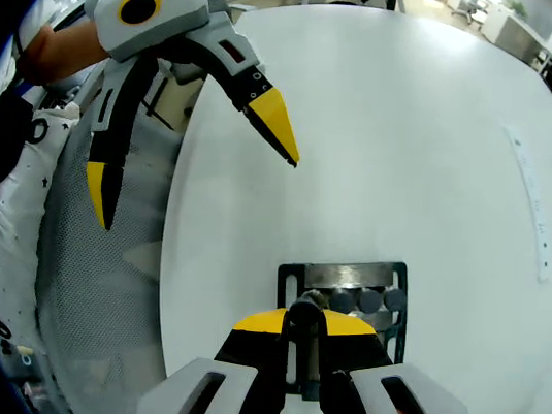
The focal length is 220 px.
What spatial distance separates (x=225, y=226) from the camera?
9.99 inches

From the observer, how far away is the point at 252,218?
0.822 feet

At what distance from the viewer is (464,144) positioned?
229 mm

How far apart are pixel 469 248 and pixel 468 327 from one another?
10.5 cm

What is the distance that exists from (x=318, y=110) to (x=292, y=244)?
0.186 metres

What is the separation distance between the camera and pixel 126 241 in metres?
0.245

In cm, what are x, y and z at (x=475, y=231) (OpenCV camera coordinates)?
(25.2, 3.2, 19.3)

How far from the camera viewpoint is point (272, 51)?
0.349 m

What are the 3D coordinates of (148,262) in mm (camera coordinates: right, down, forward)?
(-179, 76, 261)

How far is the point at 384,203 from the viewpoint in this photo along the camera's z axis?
22.8cm

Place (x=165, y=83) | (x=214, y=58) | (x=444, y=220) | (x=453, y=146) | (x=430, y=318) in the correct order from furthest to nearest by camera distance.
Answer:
1. (x=165, y=83)
2. (x=453, y=146)
3. (x=444, y=220)
4. (x=430, y=318)
5. (x=214, y=58)

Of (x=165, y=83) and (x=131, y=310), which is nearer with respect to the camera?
(x=131, y=310)

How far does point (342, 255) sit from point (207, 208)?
16.8 centimetres

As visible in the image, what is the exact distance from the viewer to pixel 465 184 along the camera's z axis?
213 mm

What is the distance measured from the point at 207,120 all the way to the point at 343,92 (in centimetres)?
21.1

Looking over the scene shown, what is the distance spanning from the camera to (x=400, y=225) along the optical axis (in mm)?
217

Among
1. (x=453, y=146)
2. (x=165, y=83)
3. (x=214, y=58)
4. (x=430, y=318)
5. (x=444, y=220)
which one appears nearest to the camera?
(x=214, y=58)

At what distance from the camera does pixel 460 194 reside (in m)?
0.211

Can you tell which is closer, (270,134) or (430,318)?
(270,134)

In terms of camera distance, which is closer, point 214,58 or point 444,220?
point 214,58

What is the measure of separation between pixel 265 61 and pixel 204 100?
0.132 meters

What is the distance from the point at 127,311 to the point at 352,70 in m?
0.498

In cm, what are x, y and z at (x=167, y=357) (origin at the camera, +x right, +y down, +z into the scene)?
(-15.2, 19.9, 21.7)
